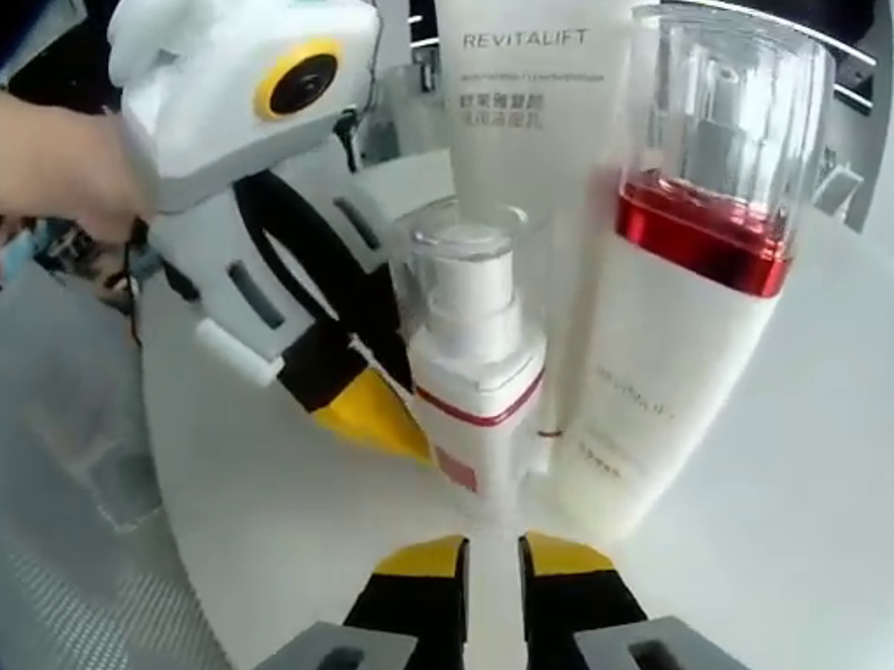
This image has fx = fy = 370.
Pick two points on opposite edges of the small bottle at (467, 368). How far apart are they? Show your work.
Real span ≈ 3.1 cm
Endpoints: (414, 375), (542, 359)
Span in pixels = √((542 − 414)² + (375 − 359)²) = 129 px
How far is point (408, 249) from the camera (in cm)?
7.2
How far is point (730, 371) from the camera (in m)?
0.07
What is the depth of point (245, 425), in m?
0.18
